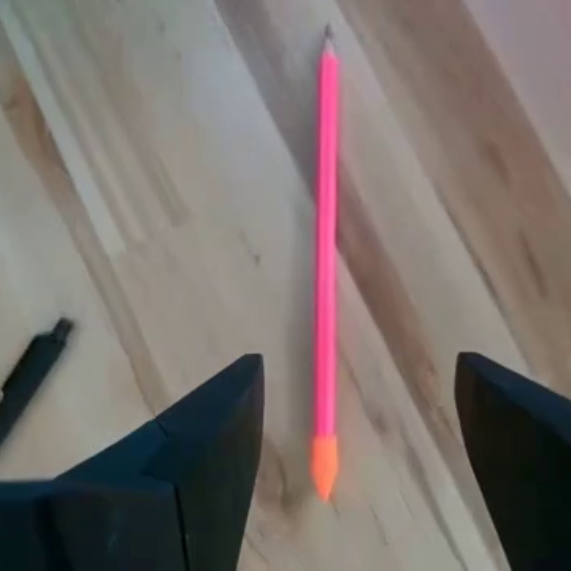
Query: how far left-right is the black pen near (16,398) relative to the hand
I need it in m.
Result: 0.137 m to the left
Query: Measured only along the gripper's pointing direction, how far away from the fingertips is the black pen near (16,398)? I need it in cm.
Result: 8.8 cm
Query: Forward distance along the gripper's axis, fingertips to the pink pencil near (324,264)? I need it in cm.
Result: 9.4 cm
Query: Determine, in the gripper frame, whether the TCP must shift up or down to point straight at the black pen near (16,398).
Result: down
